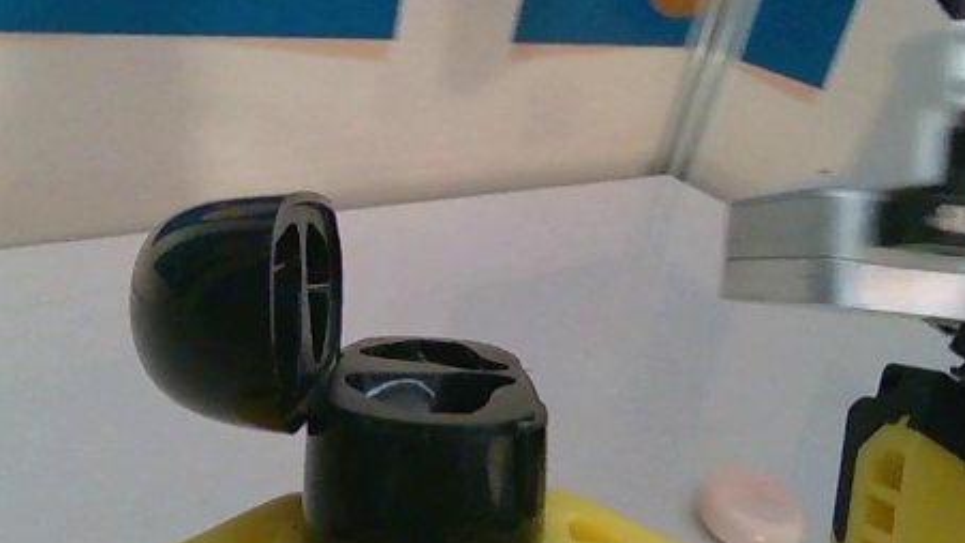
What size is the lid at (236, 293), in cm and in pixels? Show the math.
Actual size: about 2.0 cm
Edge pixels: (236, 199), (236, 422)
Apparent size = 422 - 199 = 223 px
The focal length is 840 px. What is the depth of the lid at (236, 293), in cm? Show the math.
Depth = focal length * actual size / apparent size = 840 * 2.0 / 223 = 7.5 cm
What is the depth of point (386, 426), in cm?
6.4
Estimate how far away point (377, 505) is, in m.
0.064
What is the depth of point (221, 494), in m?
0.368
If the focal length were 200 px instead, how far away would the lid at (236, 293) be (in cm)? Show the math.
Depth = focal length * actual size / apparent size = 200 * 2.0 / 223 = 1.8 cm
